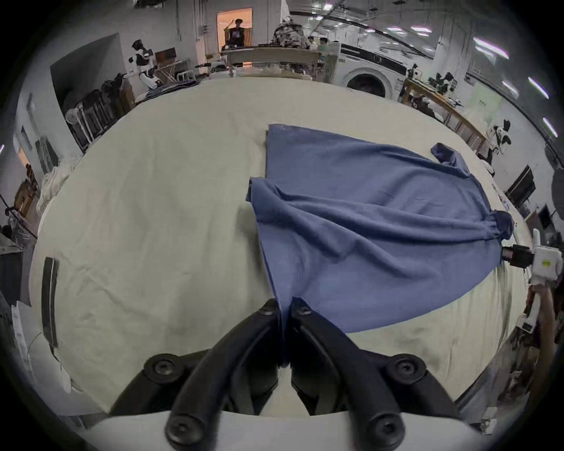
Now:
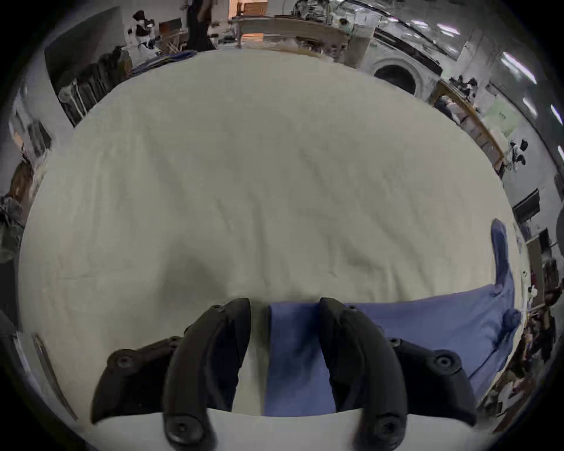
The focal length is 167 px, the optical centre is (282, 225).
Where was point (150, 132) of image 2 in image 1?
[190, 122]
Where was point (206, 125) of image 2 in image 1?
[223, 118]
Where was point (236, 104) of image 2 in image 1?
[237, 109]
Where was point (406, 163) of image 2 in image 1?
[338, 126]
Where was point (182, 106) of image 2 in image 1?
[206, 111]
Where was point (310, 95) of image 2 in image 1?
[280, 102]
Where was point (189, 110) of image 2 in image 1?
[211, 113]
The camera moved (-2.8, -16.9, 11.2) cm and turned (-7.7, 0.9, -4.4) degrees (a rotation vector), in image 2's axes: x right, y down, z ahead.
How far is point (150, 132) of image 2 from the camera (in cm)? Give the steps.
In image 1: (190, 122)
Lens distortion: too large to triangulate
Estimated depth ≈ 14.4 cm
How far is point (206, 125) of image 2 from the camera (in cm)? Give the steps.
In image 1: (223, 118)
Lens distortion: too large to triangulate
Estimated depth ≈ 15.5 cm
